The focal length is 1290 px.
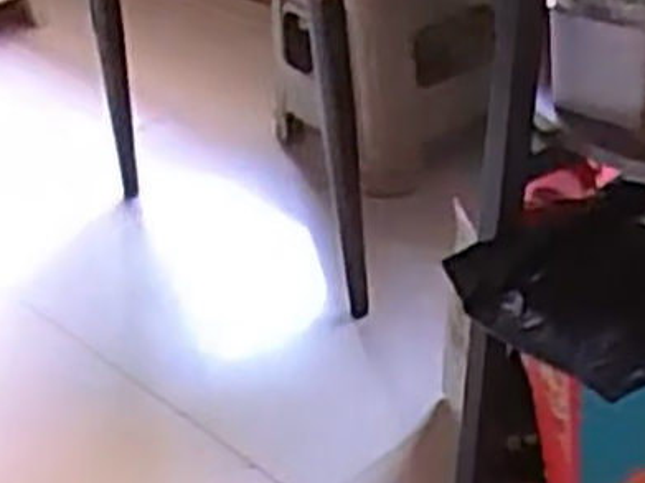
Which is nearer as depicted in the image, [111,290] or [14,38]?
[111,290]

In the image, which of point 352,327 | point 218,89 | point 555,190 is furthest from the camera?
point 218,89

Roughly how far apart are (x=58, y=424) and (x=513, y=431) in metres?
0.501

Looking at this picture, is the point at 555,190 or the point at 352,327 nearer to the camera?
the point at 555,190

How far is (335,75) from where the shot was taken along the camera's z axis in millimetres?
1599

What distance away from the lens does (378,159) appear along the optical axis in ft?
5.392

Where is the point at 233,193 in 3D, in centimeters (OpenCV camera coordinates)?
(-16.9, -9.1, 247.7)

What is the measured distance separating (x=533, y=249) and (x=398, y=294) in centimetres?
46.5

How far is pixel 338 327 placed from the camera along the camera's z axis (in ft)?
4.822

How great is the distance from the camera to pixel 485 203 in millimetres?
1631

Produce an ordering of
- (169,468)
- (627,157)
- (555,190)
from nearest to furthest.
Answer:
(627,157) → (555,190) → (169,468)

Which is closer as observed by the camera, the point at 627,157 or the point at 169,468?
the point at 627,157

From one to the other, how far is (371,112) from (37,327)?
1.588ft

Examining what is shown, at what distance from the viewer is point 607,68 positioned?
90.5cm

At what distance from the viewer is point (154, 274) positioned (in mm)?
1751

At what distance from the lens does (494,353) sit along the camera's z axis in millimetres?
1127

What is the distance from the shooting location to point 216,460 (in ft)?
4.263

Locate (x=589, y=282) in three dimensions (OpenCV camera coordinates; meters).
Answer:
(0.201, 0.031, 0.956)

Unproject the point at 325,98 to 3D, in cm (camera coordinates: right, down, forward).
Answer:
(0.5, -18.5, 167.0)

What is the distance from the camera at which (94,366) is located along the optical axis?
1.410 meters

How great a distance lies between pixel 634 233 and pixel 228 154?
3.353 ft

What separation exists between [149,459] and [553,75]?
0.629 meters

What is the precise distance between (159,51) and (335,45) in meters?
0.488
